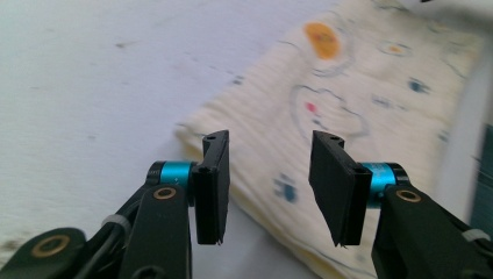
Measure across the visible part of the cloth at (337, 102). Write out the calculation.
True size ≈ 14.7 cm
Edges: (274, 45), (433, 188)
Apparent size = √((433 − 274)² + (188 − 45)²) = 214 px
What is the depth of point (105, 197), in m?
0.127
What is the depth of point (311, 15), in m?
0.264
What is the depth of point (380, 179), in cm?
7.6
